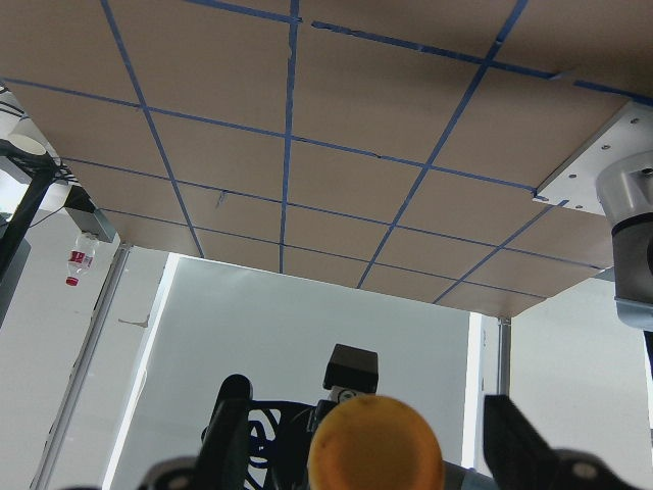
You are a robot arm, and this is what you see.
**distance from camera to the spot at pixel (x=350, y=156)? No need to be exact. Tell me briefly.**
Depth: 80cm.

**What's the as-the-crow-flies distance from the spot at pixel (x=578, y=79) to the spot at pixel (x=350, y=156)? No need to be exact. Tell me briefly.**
My estimate is 36cm.

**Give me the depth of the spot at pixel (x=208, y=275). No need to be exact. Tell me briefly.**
It's about 238cm away.

